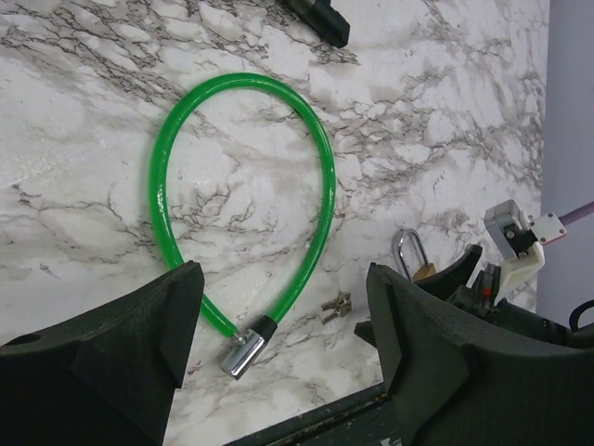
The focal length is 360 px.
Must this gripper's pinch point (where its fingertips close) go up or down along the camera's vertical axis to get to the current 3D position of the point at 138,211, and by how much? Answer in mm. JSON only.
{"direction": "up", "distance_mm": 31}

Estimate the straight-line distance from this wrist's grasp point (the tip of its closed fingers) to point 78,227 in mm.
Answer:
175

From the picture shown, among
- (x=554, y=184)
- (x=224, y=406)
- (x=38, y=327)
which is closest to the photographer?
(x=38, y=327)

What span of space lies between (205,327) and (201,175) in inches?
5.01

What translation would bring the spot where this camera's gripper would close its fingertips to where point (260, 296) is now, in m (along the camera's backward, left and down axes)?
(-0.189, 0.030, 0.045)

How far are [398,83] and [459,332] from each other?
16.91 inches

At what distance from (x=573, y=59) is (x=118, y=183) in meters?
0.881

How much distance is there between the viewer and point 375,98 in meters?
0.422

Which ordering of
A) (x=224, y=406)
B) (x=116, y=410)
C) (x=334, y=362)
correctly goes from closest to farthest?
1. (x=116, y=410)
2. (x=224, y=406)
3. (x=334, y=362)

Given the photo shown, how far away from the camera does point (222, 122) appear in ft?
1.005

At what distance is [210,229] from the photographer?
1.000ft

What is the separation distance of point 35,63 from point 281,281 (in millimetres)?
248

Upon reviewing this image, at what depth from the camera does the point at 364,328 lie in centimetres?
35.1

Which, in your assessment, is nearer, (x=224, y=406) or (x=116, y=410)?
(x=116, y=410)

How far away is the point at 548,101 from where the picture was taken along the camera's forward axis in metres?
0.752

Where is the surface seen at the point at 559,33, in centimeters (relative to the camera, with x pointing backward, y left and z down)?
(-74.2, -53.4, -39.8)

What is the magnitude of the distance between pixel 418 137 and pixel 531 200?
15.45 inches

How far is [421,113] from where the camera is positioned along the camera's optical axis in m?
0.478

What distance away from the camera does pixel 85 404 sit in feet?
0.230

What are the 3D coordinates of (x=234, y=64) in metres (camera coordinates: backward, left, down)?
(-0.311, 0.056, -0.140)

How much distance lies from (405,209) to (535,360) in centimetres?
43.5

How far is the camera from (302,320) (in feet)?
1.212

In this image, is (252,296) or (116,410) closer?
(116,410)

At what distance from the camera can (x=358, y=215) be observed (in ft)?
1.354

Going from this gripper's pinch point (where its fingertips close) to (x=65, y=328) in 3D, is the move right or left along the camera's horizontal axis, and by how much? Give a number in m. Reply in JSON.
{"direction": "left", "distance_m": 0.046}

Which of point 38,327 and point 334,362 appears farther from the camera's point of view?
point 334,362

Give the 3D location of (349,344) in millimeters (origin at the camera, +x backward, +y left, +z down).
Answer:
(-414, -56, 133)
